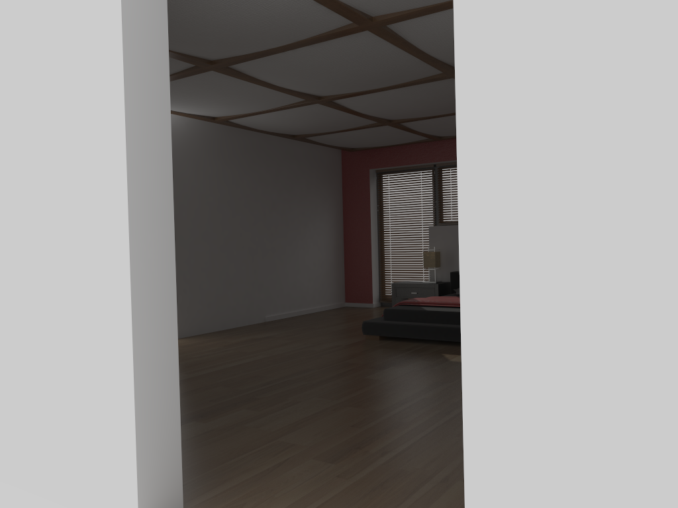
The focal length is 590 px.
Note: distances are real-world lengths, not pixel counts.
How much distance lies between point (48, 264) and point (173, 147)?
4309 mm

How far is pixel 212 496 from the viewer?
2.35 meters

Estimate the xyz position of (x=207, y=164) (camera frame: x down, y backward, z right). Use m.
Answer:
(-1.04, -6.80, -1.52)

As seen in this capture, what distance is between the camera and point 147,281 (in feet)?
6.84

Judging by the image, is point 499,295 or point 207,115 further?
point 207,115

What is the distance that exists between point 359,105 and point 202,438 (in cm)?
379

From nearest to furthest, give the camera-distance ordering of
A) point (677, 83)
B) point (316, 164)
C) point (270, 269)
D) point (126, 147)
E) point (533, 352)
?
point (677, 83)
point (533, 352)
point (126, 147)
point (270, 269)
point (316, 164)

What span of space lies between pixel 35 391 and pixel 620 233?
2.25 m

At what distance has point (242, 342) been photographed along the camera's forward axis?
6.02 metres

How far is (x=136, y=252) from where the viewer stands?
205cm

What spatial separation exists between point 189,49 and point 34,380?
2540 mm

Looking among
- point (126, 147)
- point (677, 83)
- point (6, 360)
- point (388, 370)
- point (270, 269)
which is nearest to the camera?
point (677, 83)

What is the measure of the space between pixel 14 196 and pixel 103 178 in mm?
600

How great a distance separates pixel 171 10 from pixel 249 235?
14.0 ft

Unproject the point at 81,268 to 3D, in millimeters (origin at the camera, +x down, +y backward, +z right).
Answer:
(53, -2183, -959)

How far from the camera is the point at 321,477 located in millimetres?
2507

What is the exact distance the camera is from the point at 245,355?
533 centimetres

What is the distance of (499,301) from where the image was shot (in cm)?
131

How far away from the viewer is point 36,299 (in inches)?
92.8

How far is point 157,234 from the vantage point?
213 centimetres

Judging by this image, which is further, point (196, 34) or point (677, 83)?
point (196, 34)

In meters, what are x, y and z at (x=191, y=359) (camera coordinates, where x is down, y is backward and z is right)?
(0.94, -5.21, -1.31)

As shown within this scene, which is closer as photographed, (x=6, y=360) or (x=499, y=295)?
(x=499, y=295)
